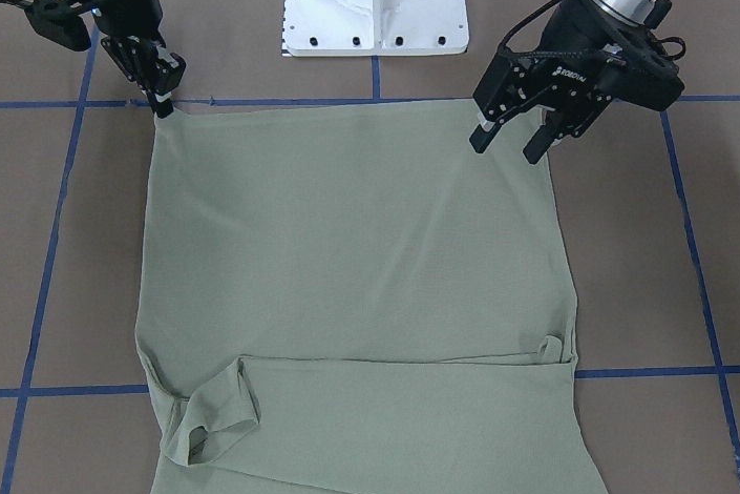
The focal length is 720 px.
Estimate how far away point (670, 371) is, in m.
0.851
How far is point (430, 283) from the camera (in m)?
0.881
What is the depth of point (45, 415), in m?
0.804
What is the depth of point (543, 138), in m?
0.738
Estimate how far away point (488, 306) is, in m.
0.879
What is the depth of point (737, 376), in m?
0.853
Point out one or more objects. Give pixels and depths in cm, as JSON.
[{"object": "olive green long-sleeve shirt", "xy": [357, 350], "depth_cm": 84.3}]
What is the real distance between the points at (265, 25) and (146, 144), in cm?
25.3
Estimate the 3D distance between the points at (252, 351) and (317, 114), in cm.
34.3
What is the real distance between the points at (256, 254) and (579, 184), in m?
0.429
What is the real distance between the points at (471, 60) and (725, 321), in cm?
49.4
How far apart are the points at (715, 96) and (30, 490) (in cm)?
99.5
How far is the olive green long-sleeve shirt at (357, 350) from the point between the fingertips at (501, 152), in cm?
28.2
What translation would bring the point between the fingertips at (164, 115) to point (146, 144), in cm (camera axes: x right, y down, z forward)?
-2.7, 3.6, 1.1
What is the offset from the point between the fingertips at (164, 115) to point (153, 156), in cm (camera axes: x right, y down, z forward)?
-1.2, 5.4, -0.4
